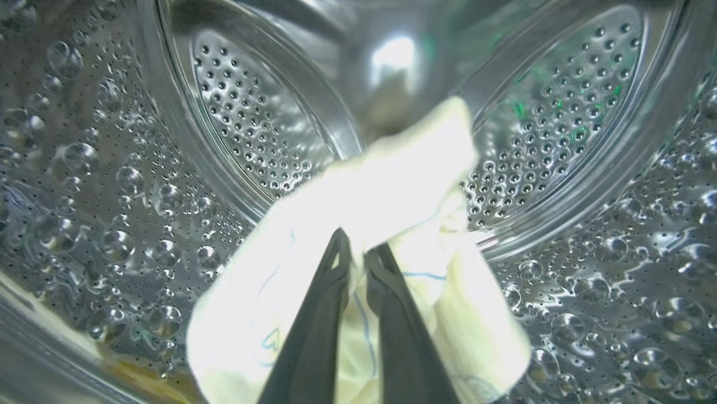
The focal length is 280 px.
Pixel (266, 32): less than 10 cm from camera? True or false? false
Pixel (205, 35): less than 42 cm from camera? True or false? true
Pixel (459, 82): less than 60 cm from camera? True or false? true
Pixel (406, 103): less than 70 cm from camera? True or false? true
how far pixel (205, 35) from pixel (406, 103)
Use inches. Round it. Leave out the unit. 8
